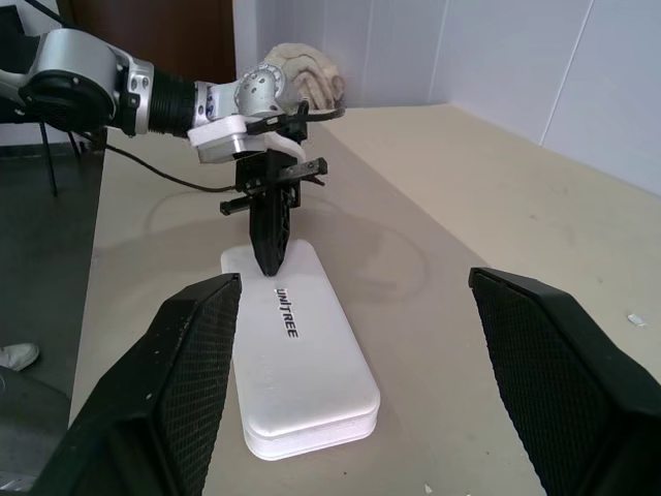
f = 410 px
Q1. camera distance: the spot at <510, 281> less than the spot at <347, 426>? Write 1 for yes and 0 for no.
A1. 1

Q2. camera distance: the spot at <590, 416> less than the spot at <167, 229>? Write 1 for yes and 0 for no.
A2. 1

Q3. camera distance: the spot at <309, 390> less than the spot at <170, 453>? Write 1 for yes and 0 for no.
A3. 0

